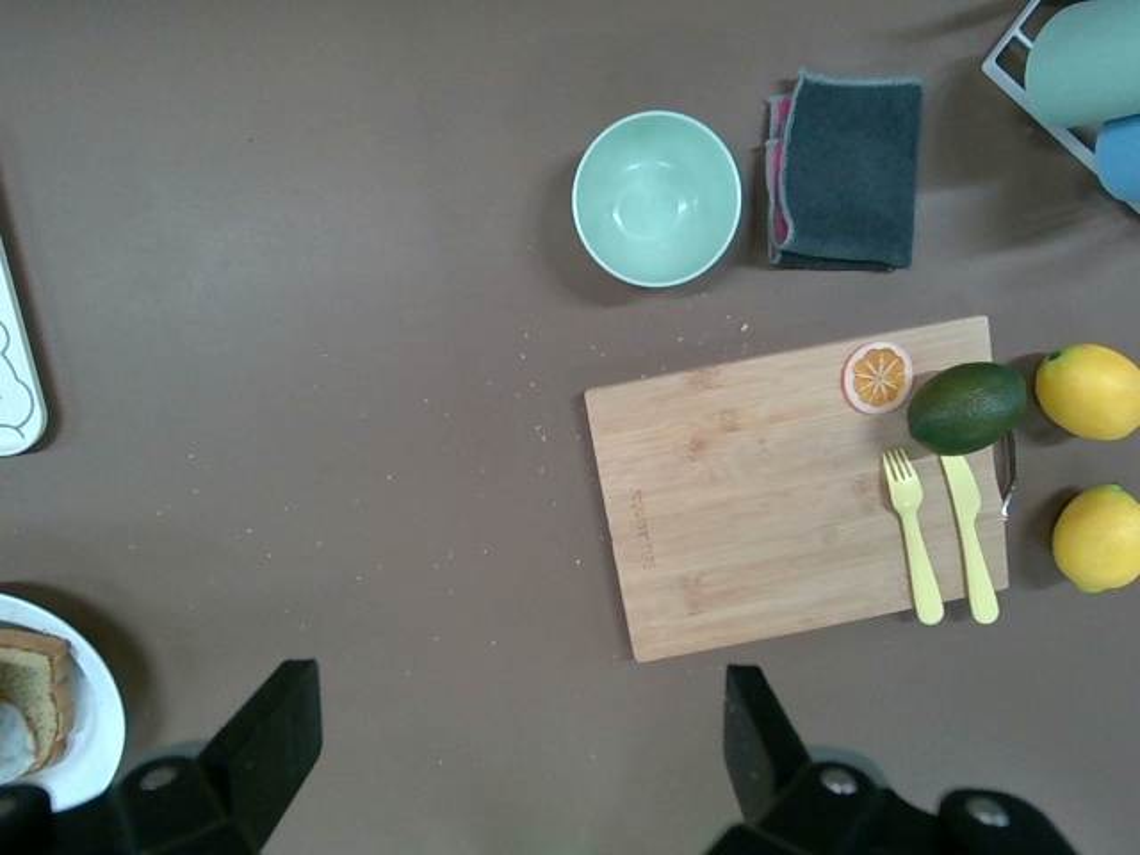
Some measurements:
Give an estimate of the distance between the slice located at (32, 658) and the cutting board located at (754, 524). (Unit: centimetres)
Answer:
approx 59.0 cm
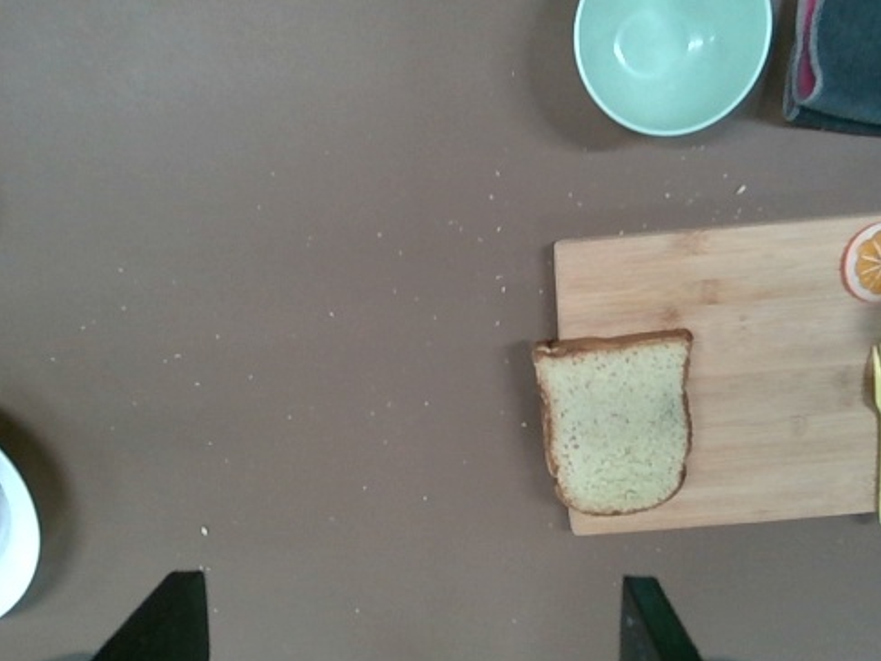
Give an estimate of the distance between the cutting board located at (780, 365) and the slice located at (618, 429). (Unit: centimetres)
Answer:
approx 13.0 cm
